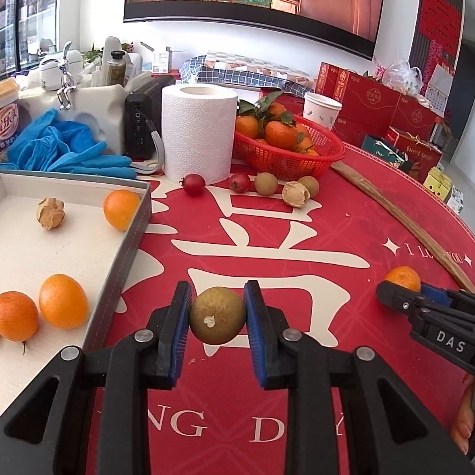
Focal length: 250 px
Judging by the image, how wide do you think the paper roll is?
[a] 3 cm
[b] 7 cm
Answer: [b]
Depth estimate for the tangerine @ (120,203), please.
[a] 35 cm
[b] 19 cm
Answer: [b]
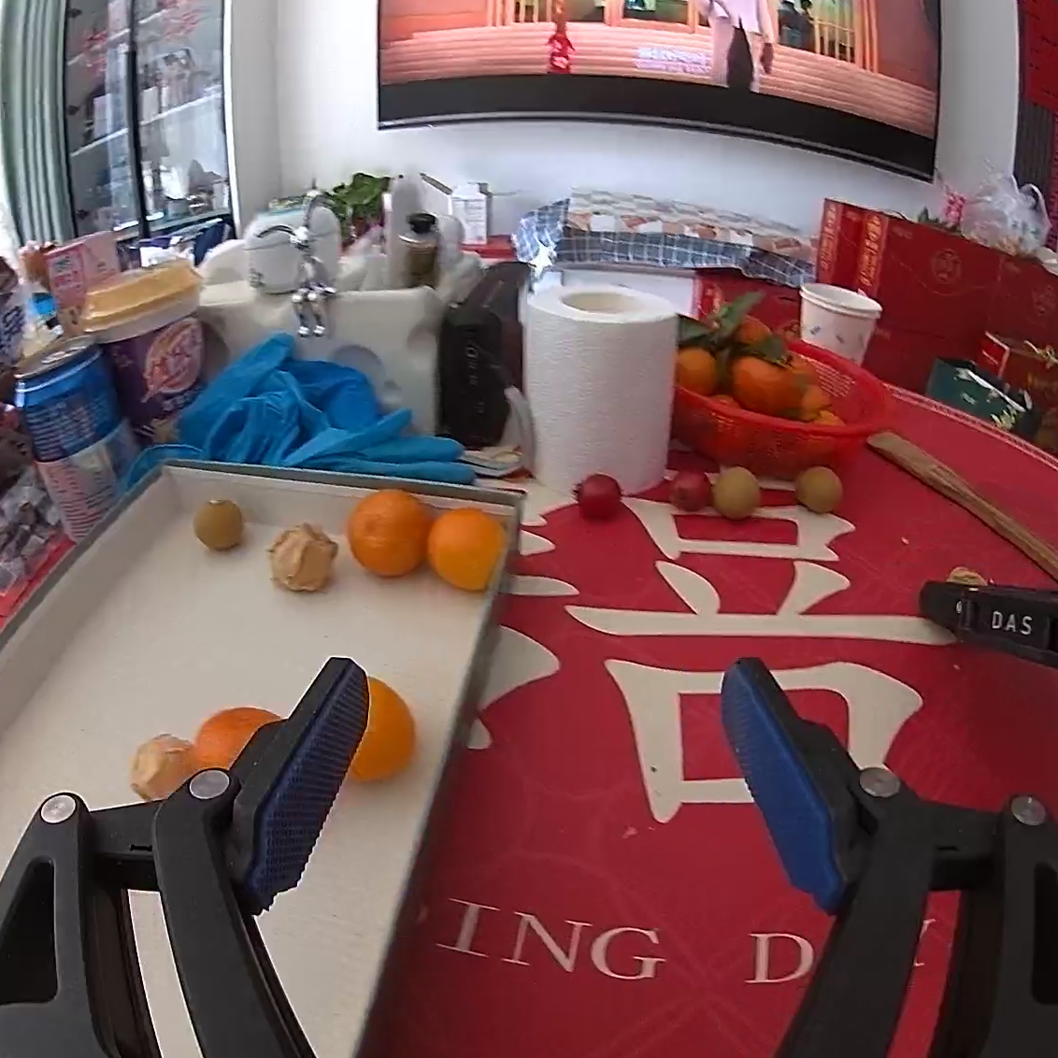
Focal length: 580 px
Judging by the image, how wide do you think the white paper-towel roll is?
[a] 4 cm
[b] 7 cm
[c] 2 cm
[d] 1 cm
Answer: [b]
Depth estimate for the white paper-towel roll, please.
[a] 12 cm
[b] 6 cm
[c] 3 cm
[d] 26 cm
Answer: [d]
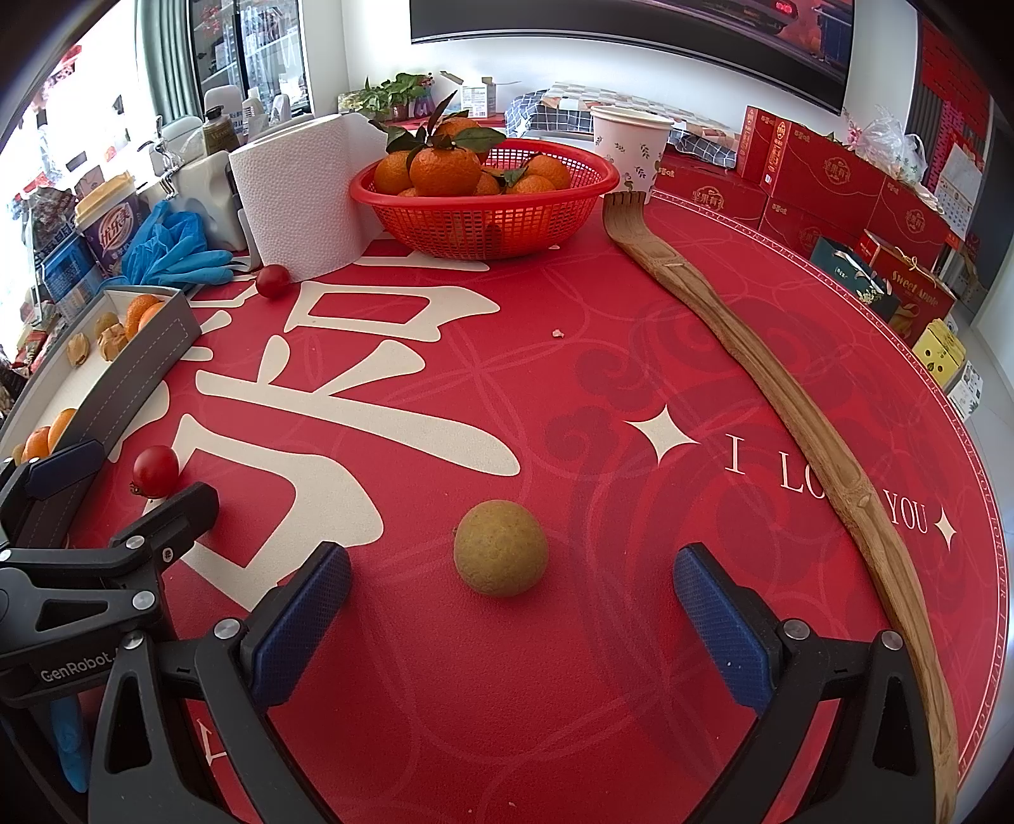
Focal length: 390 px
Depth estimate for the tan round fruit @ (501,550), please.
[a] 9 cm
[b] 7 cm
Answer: [a]
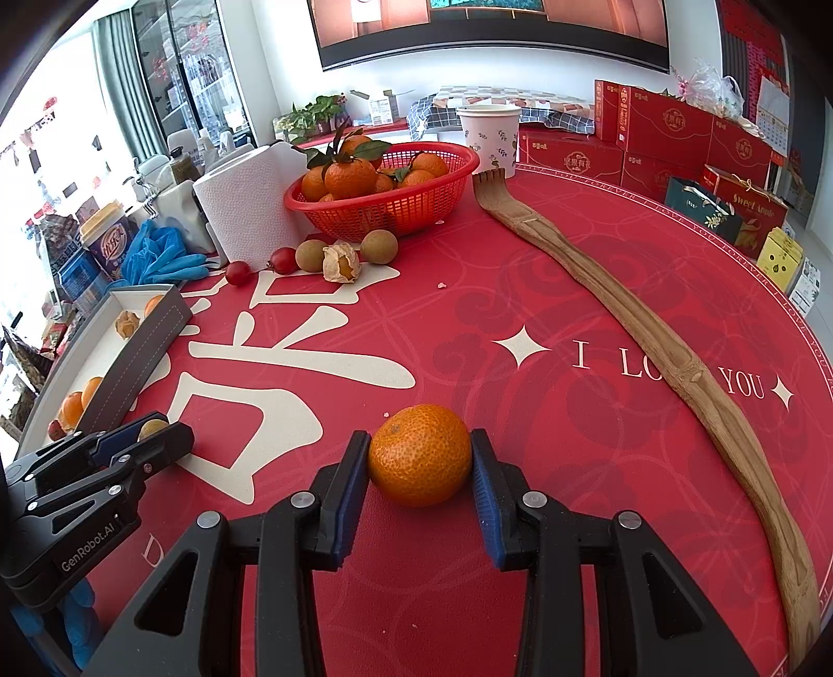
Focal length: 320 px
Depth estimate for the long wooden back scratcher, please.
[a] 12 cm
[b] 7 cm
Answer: [a]
